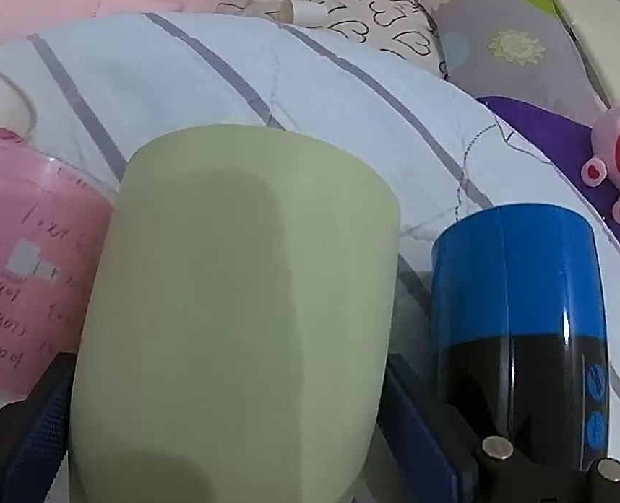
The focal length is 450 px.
### Hey, which is nearer the camera, the surface at <380, 24> or the surface at <410, 119>?
The surface at <410, 119>.

### which one is more distant the surface at <311, 297> or the surface at <107, 218>
The surface at <107, 218>.

### I'd like the distance from the camera to the surface at <6, 296>.
96 mm.

### How far does the camera sit from the surface at <100, 309>?
90 mm.

### Depth to the surface at <498, 366>, please.
115 mm.

### What's the straight distance from the surface at <498, 366> over to the surface at <410, 119>?
139 mm.

